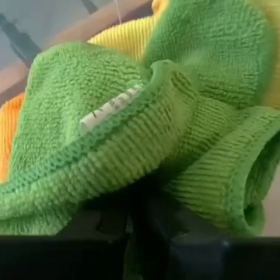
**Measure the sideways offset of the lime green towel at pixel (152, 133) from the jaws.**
right 4 mm

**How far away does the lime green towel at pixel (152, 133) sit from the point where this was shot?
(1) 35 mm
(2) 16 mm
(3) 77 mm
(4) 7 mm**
3

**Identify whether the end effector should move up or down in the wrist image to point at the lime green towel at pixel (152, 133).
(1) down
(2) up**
2

